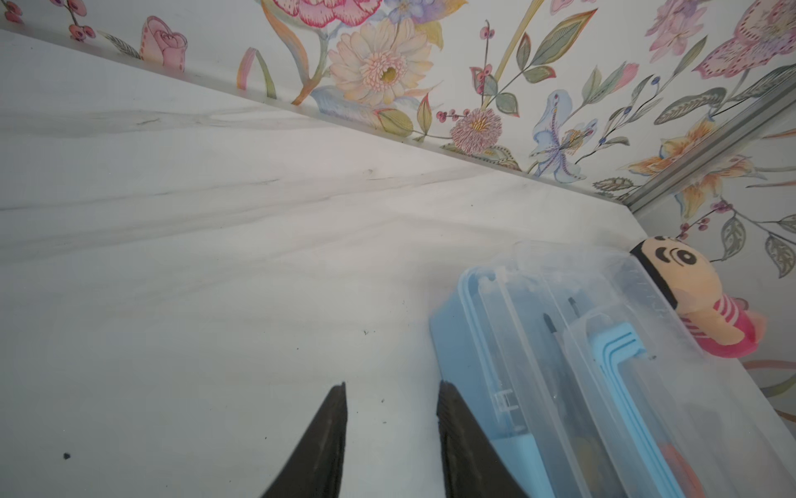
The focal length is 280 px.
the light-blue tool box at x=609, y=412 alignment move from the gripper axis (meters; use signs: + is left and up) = [-0.11, -0.05]
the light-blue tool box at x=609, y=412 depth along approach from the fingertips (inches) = 1
